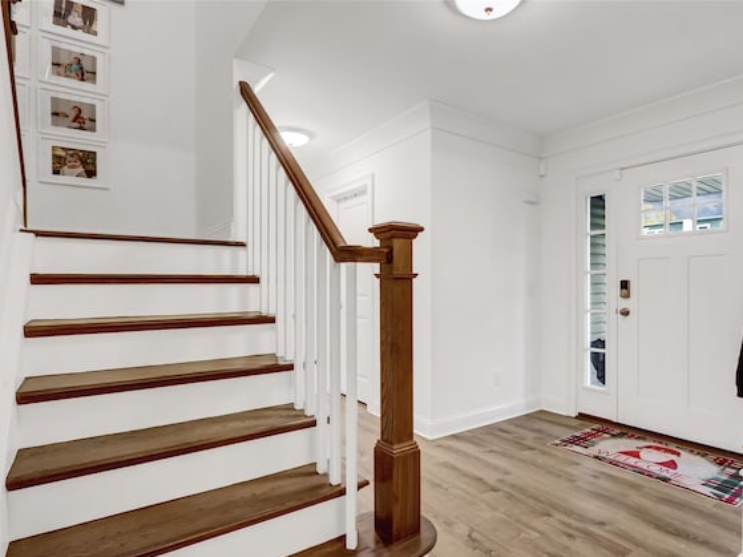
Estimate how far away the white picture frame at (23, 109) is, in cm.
292.2
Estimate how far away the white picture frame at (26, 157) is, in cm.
293.4
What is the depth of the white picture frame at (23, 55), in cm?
293.4
